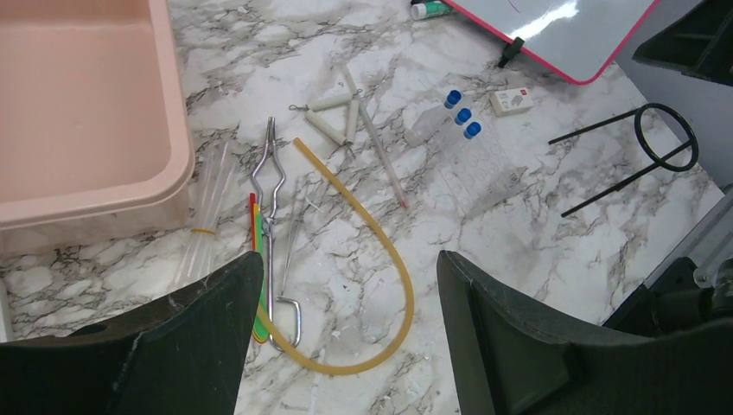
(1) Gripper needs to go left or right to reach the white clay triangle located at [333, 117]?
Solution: I'd say left.
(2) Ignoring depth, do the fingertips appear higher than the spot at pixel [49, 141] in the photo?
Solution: No.
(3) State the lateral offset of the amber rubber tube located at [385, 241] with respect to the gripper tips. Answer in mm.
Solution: 26 mm right.
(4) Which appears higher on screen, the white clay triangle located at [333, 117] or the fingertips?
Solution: In the photo, the white clay triangle located at [333, 117] appears higher than the fingertips.
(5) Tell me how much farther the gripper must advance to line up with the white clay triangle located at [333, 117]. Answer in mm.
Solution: 287 mm along the approach axis.
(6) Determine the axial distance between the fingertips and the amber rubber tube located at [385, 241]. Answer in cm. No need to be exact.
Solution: About 15 cm, forward only.
